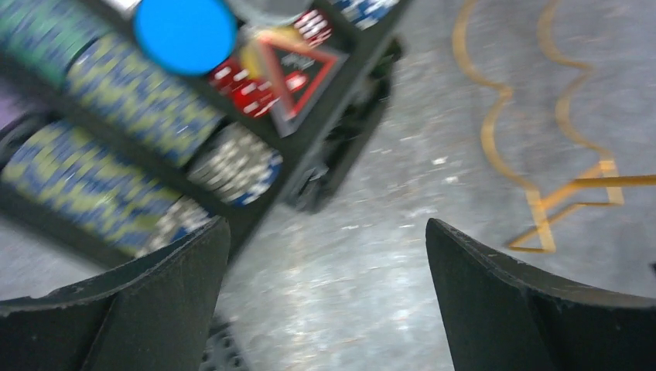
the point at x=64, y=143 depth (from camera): 15.6 cm
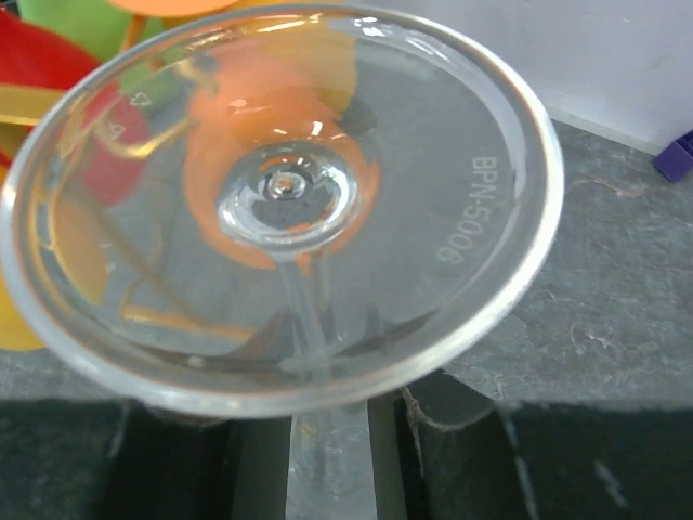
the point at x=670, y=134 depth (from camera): 51.6 cm
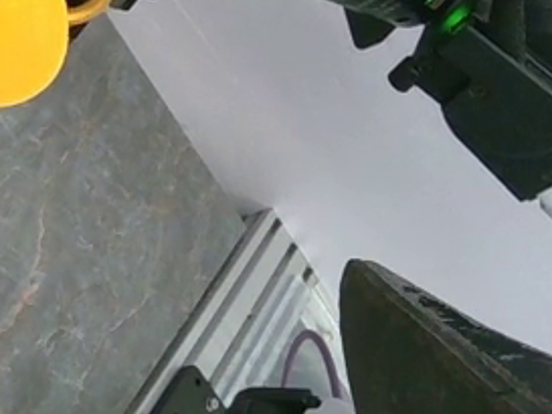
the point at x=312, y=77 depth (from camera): 76.0 cm
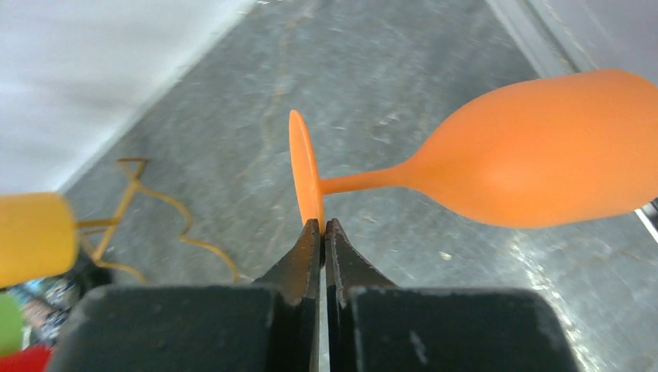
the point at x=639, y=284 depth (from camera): 26.3 cm
